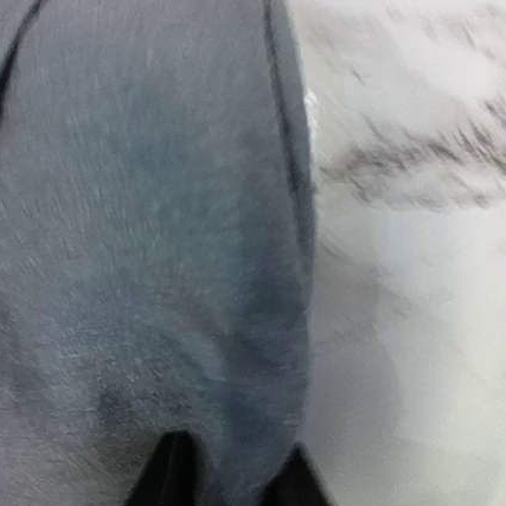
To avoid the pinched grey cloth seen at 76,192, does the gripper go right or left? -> Right.
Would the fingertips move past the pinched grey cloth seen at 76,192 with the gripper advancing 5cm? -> Yep.
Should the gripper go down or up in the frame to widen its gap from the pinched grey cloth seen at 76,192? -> Down.
